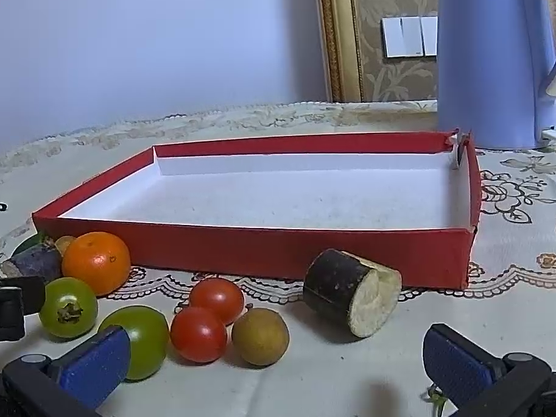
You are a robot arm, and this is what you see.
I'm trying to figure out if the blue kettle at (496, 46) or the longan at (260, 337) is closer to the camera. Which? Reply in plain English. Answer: Looking at the blue kettle at (496, 46) and the longan at (260, 337), what sits nearer the lens is the longan.
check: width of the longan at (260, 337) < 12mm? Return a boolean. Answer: false
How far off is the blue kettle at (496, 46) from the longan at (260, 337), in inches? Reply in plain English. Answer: Measured in 3D, the distance from the longan at (260, 337) to the blue kettle at (496, 46) is 15in.
